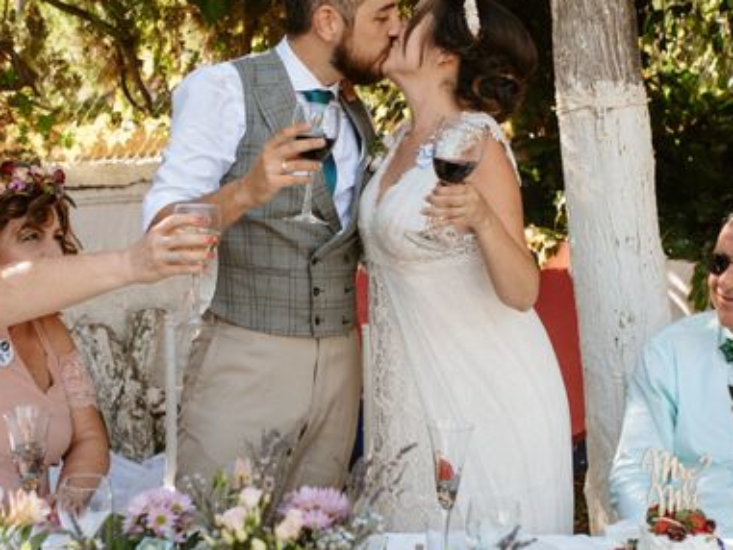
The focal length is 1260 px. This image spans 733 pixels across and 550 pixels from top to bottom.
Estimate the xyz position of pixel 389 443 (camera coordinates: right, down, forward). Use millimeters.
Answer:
(54, 392, 2932)

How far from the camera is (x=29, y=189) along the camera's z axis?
9.86 ft

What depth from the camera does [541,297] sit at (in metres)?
4.98

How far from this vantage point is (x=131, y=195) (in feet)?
19.0

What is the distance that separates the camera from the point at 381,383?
2946mm

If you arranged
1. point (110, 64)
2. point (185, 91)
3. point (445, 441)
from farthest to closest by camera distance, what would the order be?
point (110, 64) > point (185, 91) > point (445, 441)

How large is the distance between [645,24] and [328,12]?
3928mm

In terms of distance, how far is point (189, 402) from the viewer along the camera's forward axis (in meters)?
3.00

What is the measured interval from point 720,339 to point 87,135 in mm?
5206

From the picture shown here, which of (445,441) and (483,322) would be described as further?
(483,322)

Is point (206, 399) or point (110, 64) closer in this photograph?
point (206, 399)

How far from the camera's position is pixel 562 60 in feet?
12.2

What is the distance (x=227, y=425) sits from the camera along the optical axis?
9.60 ft

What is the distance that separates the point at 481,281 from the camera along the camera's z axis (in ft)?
9.28

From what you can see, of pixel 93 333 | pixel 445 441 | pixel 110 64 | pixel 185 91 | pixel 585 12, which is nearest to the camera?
pixel 445 441

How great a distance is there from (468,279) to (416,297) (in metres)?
0.12

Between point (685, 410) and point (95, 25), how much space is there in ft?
12.3

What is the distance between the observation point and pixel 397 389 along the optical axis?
2916mm

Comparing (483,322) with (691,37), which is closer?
(483,322)

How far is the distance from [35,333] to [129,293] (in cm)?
238

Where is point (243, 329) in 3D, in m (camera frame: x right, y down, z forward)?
(-0.28, 0.13, 2.91)

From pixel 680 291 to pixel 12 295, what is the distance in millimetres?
3905

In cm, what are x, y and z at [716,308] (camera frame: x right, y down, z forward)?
(81, 8, 292)
